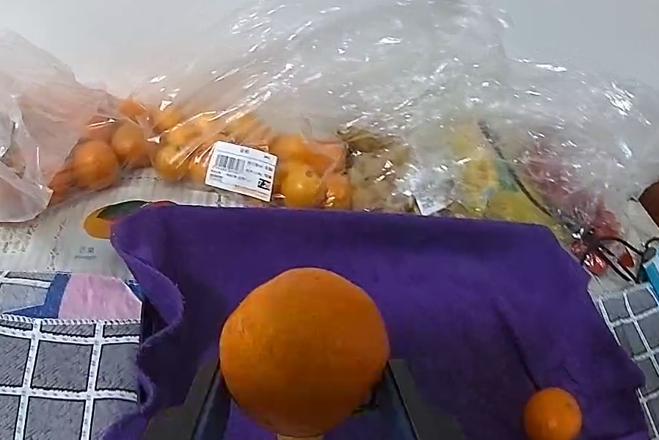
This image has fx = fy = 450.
Query: Determine whether the large orange located at column 303, row 344 is wider than 2 cm. (yes/no)
Result: Yes.
Query: Estimate how far the purple cloth located at column 486, row 308 lies from the large orange located at column 303, row 344 in the physical scene.
Result: 27.2 cm.
Query: Which one is closer up, the large orange located at column 303, row 344 or the purple cloth located at column 486, row 308?
Result: The large orange.
